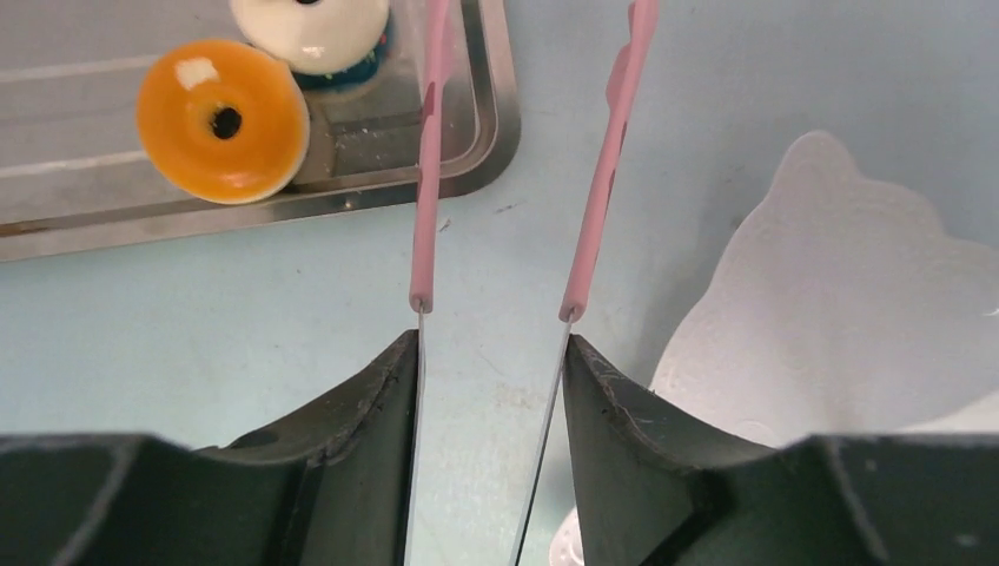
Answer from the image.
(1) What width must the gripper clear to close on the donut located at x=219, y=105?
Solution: 6.9cm.
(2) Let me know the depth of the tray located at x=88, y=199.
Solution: 23.6cm.
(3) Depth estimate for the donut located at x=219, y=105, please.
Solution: 21.5cm.
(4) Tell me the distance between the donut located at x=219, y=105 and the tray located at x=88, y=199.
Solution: 8.5cm.
